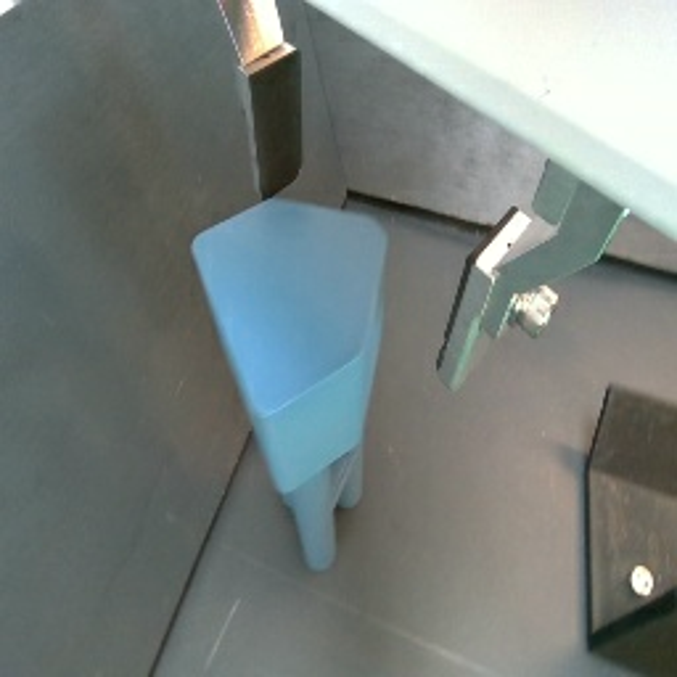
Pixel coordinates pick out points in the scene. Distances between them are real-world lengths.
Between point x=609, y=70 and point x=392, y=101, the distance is 32.7 cm.
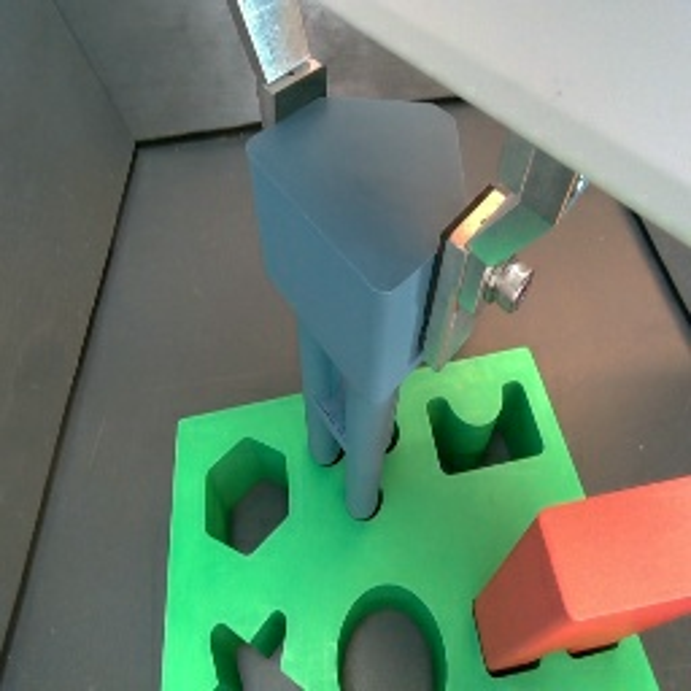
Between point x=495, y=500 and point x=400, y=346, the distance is 12.7 cm.
